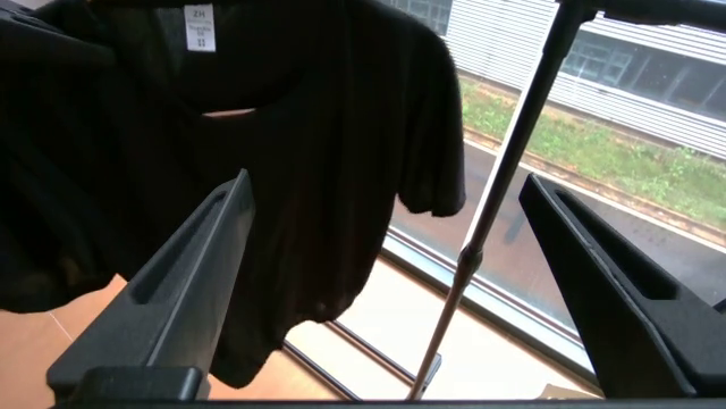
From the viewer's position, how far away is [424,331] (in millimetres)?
1258

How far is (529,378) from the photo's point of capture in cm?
116.8

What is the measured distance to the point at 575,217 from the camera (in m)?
0.113

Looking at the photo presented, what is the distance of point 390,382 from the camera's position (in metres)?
1.157

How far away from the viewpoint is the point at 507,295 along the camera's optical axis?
131.4cm

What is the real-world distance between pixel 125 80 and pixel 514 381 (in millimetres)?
1293

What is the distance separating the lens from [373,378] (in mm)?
1158

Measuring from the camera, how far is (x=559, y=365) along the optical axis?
1.198 metres

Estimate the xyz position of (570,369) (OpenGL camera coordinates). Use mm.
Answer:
(687, -540, -1188)

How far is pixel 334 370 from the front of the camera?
46.05 inches

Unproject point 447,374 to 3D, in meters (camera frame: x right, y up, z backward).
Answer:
(0.280, -0.543, -1.171)

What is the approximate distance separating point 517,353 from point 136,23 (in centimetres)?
133.4

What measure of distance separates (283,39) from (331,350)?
1110 millimetres

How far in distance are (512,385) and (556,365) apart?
0.177 meters

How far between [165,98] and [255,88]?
0.067 m

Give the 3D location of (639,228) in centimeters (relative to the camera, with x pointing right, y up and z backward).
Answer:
(78.6, -6.8, -102.2)

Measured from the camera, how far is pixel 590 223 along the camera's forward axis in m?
0.112
